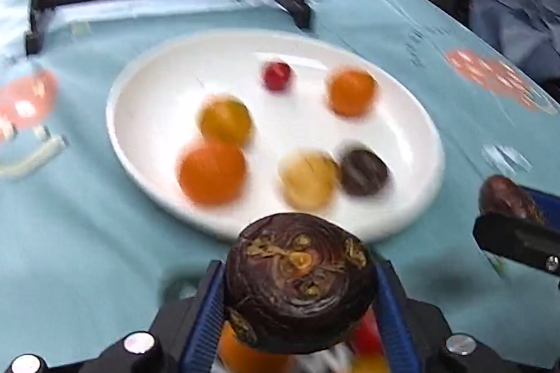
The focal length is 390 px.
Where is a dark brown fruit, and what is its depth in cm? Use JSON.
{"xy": [300, 275], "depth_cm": 10.4}
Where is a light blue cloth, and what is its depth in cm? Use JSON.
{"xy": [549, 35], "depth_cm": 93.1}
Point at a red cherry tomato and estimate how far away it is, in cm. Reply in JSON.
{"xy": [275, 73], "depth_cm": 34.3}
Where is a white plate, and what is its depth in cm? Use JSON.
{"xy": [157, 96], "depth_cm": 30.8}
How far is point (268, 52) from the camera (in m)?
0.383
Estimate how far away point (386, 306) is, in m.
0.098
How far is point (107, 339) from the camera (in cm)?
17.5
